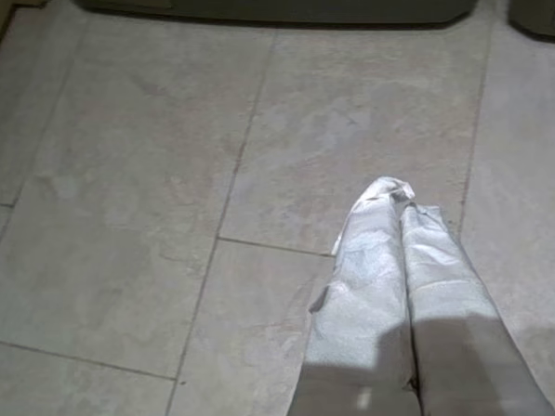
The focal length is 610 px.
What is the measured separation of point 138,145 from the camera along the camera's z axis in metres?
1.017

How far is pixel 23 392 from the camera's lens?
0.900m

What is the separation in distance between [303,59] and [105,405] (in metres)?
0.611

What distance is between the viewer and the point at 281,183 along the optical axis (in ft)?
3.051

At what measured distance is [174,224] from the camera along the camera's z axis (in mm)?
946

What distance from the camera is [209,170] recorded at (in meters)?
0.968

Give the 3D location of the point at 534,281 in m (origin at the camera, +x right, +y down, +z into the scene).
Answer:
(0.347, 0.100, 0.783)

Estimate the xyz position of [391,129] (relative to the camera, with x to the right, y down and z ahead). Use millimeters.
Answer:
(176, -119, 922)

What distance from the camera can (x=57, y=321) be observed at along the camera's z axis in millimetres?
931

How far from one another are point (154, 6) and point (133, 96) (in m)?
0.155

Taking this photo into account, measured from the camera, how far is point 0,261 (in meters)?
0.995

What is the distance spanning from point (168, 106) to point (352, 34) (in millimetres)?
324

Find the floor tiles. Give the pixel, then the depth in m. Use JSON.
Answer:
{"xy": [119, 278], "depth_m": 0.933}

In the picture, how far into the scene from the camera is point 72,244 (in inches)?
38.39

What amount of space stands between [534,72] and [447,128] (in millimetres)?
161
